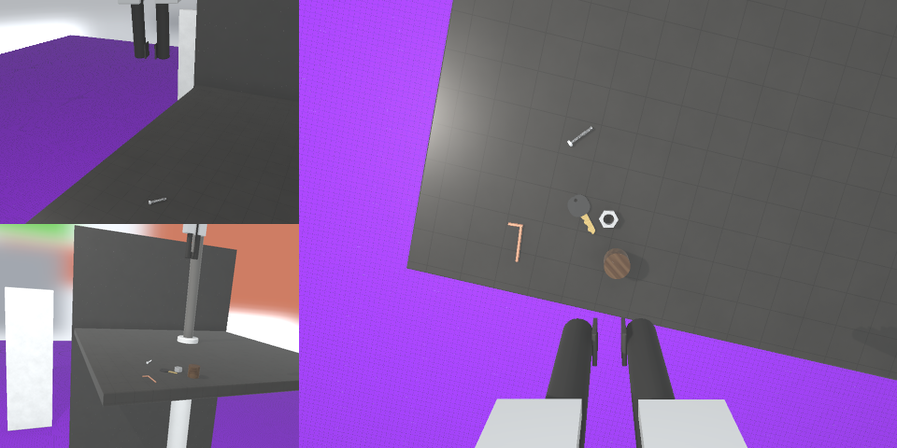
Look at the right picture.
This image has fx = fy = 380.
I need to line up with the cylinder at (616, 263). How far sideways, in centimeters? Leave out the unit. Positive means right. +1.0
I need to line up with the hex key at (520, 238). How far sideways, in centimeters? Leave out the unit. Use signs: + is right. -10.4
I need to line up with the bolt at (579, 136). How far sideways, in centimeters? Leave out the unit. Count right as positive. -3.4
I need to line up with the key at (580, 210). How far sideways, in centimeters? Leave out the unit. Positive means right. -3.2
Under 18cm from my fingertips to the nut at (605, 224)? no
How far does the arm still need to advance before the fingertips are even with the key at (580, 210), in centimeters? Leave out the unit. 29.1
